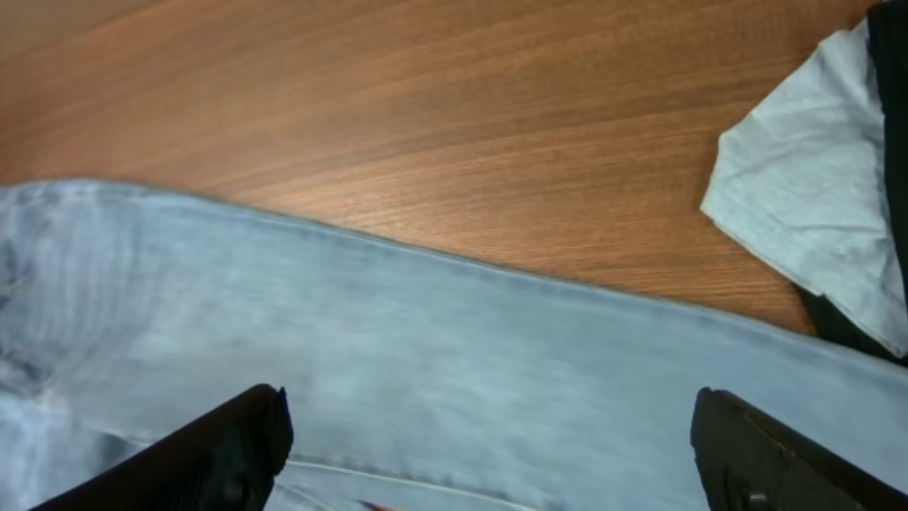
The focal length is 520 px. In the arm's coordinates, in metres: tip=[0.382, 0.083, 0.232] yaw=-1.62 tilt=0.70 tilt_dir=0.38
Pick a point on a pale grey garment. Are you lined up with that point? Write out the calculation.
Pale grey garment: pixel (794, 199)
Where the gripper would land if it went straight down: (624, 353)
Gap right in the picture ≈ 0.098 m
Gap up in the picture ≈ 0.085 m
Picture right, in the arm's axes = (cos(yaw), sin(yaw)) = (cos(-1.62), sin(-1.62)) = (-0.049, -0.999)
Picture up, in the arm's axes = (-sin(yaw), cos(yaw)) = (0.999, -0.049)
Move = gap right × picture right + gap up × picture up = 0.098 × (-0.049, -0.999) + 0.085 × (0.999, -0.049) = (0.080, -0.102) m
Goal = tip + move = (0.382, 0.083) + (0.080, -0.102) = (0.462, -0.019) m
Distance to move = √(0.080² + (-0.102)²) = 0.130 m
Lined up (within 0.02 m)? 0.130 ≥ 0.02, so no
